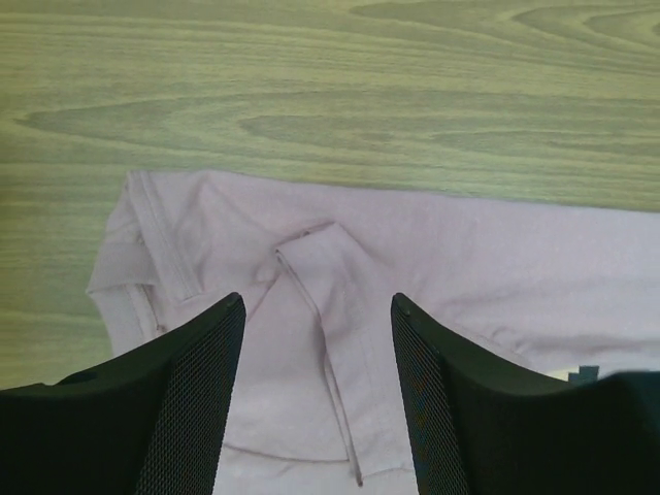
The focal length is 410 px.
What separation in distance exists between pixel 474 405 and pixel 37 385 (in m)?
0.076

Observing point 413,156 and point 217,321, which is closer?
point 217,321

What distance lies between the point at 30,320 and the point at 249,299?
0.126 metres

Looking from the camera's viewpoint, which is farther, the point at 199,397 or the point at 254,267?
the point at 254,267

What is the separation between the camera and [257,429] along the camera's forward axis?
0.806 feet

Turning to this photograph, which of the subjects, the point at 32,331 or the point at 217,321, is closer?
the point at 217,321

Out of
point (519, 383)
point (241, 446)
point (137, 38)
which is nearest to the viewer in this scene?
point (519, 383)

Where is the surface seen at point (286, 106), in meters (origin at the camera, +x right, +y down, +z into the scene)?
(-0.027, -0.084, 0.233)

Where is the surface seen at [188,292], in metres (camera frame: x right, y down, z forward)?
(-0.085, 0.023, 0.237)

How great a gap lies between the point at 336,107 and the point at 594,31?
6.53 inches

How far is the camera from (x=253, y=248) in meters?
0.238

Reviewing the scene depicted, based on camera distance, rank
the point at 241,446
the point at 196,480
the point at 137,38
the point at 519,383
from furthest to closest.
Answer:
the point at 241,446
the point at 137,38
the point at 196,480
the point at 519,383

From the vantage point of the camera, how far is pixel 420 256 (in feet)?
0.809

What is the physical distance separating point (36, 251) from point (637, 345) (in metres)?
0.375

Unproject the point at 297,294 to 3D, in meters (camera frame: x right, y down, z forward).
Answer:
(-0.021, 0.025, 0.242)

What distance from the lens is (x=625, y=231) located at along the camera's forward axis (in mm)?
256

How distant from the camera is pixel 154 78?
8.92 inches

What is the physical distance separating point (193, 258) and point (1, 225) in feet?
0.355

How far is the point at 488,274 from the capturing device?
251mm

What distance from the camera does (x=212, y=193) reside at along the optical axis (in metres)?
0.234

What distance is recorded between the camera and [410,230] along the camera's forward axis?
24.5 centimetres

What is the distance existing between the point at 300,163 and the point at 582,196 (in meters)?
0.177

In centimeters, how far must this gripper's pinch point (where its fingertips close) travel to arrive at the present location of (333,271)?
9.4

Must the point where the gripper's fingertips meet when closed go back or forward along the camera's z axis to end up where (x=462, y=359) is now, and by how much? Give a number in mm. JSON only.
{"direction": "back", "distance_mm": 63}

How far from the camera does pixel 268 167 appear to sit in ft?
0.772

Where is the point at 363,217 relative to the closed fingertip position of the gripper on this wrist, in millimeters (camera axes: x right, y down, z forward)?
(25, -40, 93)

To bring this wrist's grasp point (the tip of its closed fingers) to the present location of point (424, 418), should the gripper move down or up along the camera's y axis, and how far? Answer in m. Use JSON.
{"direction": "down", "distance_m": 0.020}
